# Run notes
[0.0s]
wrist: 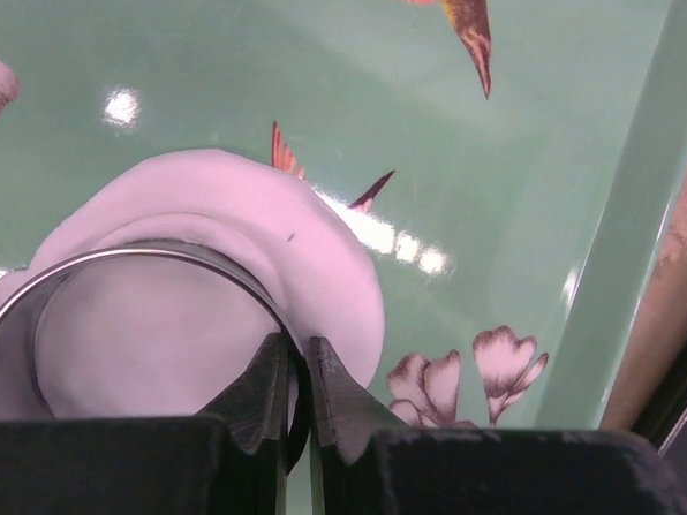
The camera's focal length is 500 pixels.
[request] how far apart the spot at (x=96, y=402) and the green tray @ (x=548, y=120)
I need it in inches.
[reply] 6.5 in.
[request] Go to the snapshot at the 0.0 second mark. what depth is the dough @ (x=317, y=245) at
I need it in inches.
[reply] 5.8 in.
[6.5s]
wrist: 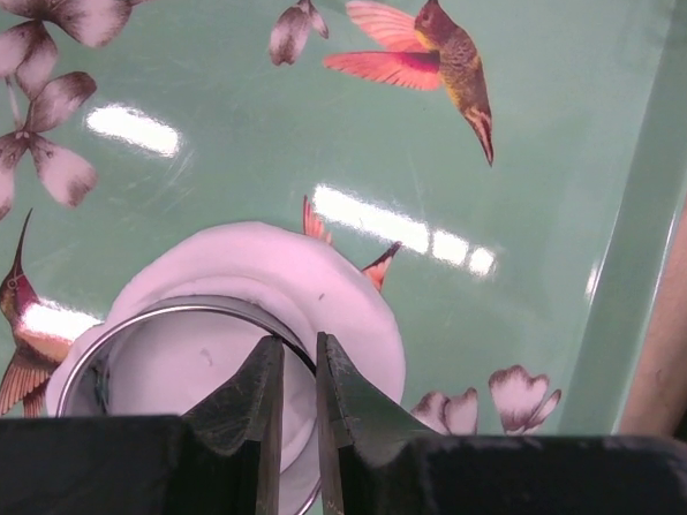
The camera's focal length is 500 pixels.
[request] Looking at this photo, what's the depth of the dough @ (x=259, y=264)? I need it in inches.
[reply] 6.5 in.
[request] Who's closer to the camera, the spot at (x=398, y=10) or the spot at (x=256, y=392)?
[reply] The spot at (x=256, y=392).
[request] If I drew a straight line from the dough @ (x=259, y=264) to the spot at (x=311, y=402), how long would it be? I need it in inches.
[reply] 1.9 in.
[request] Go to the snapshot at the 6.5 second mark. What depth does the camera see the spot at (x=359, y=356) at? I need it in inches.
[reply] 6.9 in.
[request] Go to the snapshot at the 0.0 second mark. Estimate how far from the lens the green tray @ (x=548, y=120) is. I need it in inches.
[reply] 6.5 in.
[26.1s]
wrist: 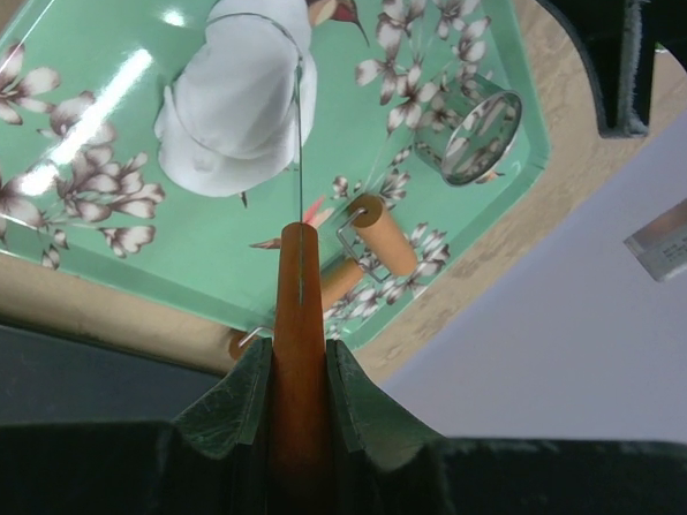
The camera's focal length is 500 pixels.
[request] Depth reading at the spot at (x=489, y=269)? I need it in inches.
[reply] 26.6 in.
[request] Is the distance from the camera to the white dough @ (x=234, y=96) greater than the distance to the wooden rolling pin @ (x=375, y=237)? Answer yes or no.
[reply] No.
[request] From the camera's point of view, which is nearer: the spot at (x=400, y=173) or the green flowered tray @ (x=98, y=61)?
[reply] The green flowered tray @ (x=98, y=61).
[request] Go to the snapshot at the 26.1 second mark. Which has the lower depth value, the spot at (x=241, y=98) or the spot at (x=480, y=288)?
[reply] The spot at (x=241, y=98).
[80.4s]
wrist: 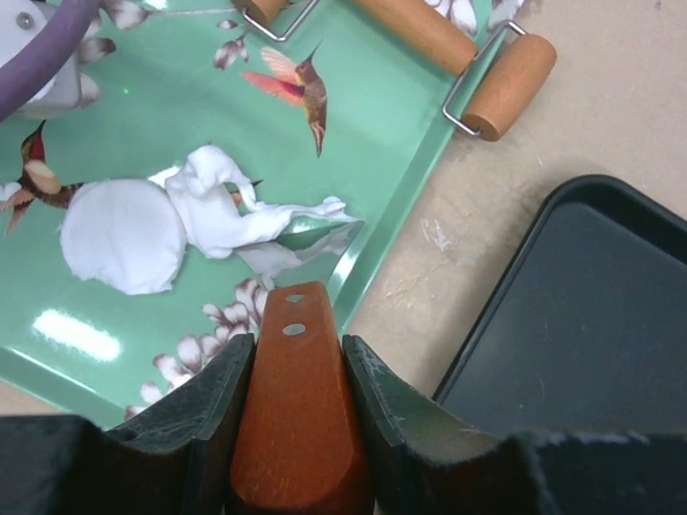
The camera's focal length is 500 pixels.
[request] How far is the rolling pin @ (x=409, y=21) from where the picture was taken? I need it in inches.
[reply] 11.5 in.
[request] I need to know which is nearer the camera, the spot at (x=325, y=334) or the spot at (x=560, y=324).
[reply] The spot at (x=325, y=334).
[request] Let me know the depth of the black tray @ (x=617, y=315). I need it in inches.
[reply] 13.6 in.
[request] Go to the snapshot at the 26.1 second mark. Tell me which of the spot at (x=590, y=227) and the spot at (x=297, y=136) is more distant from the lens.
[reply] The spot at (x=590, y=227).
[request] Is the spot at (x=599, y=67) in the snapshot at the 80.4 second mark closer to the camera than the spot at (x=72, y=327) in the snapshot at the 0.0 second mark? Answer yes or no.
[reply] No.
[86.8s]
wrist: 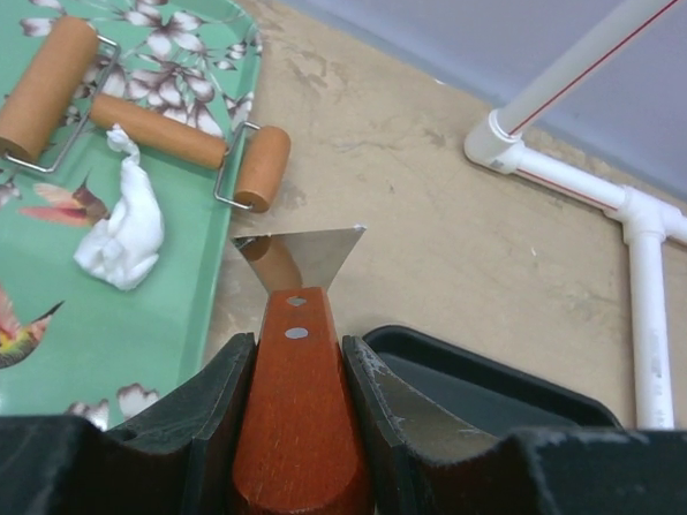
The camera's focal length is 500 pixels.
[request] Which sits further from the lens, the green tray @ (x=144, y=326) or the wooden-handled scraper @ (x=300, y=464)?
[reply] The green tray.
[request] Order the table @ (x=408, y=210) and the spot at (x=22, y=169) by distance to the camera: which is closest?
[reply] The spot at (x=22, y=169).
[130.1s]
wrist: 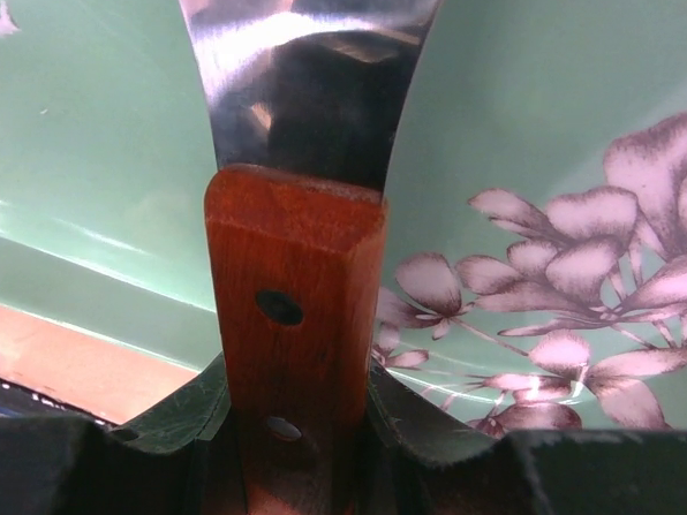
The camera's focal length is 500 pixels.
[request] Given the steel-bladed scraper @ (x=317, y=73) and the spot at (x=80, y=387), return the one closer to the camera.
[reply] The steel-bladed scraper @ (x=317, y=73).
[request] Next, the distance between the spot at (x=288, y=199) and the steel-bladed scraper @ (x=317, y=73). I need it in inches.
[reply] 0.7 in.
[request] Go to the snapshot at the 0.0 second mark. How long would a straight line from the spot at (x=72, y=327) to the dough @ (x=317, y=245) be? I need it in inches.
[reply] 2.9 in.
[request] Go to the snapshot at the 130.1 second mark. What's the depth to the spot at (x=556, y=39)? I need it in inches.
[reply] 2.6 in.
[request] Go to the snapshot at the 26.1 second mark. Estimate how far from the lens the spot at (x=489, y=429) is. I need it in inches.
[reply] 26.6 in.
